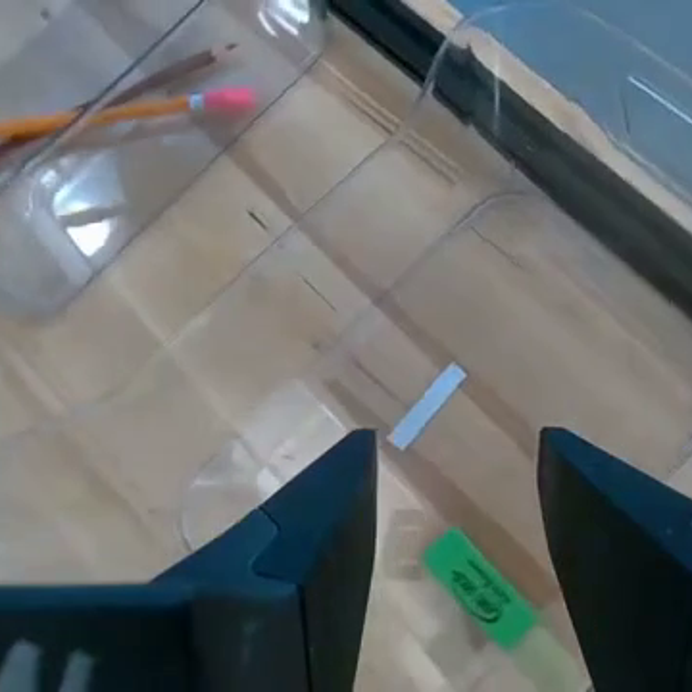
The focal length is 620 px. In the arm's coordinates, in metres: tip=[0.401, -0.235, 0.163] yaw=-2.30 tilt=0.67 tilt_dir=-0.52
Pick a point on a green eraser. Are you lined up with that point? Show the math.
Green eraser: pixel (491, 598)
Going straight down, the gripper lands at: (491, 499)
Gap right in the image: about -0.001 m
Gap up in the image: about -0.040 m
Image right, in the arm's axes = (cos(yaw), sin(yaw)) = (cos(-2.30), sin(-2.30)) = (-0.666, -0.746)
Image up, in the arm's axes = (-sin(yaw), cos(yaw)) = (0.746, -0.666)
Move = gap right * image right + gap up * image up = -0.001 * (-0.666, -0.746) + (-0.040) * (0.746, -0.666) = (-0.029, 0.027) m
Goal = tip + move = (0.401, -0.235) + (-0.029, 0.027) = (0.372, -0.208) m
Length of the move = sqrt((-0.029)^2 + 0.027^2) = 0.040 m
Lined up (within 0.02 m)? 0.040 >= 0.02, so no
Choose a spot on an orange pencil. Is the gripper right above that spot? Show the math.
Orange pencil: pixel (225, 98)
Going straight down, the gripper lands at: (491, 499)
Gap right in the image: about -0.133 m
Gap up in the image: about 0.206 m
Image right, in the arm's axes = (cos(yaw), sin(yaw)) = (cos(-2.30), sin(-2.30)) = (-0.666, -0.746)
Image up, in the arm's axes = (-sin(yaw), cos(yaw)) = (0.746, -0.666)
Move = gap right * image right + gap up * image up = -0.133 * (-0.666, -0.746) + 0.206 * (0.746, -0.666) = (0.242, -0.038) m
Goal = tip + move = (0.401, -0.235) + (0.242, -0.038) = (0.643, -0.273) m
Length of the move = sqrt(0.242^2 + (-0.038)^2) = 0.245 m
Lined up (within 0.02 m)? 0.245 >= 0.02, so no
